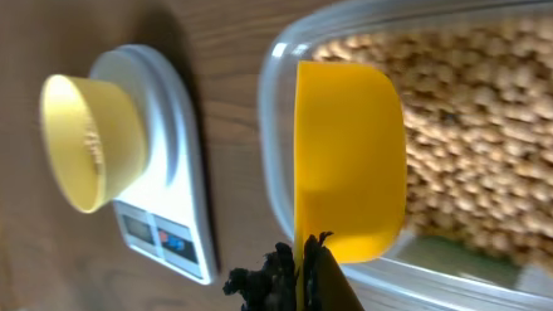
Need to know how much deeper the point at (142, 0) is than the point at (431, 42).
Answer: About 22.3 cm
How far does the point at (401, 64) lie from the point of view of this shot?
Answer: About 16.9 cm
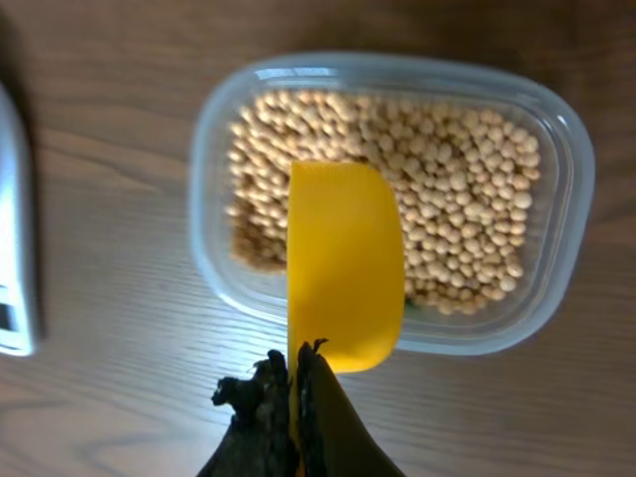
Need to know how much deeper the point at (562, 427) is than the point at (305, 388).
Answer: About 19.3 cm
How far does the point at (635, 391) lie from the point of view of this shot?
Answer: About 26.0 cm
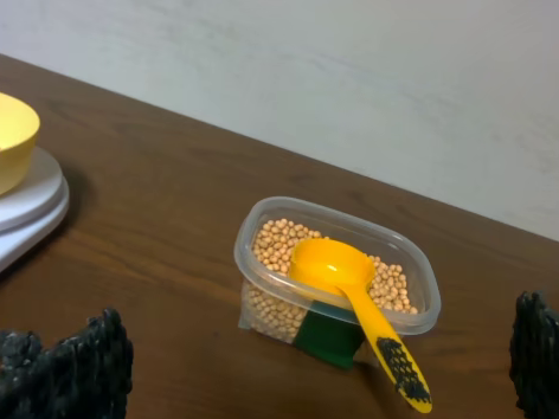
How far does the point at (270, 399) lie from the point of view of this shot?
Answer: About 26.1 cm
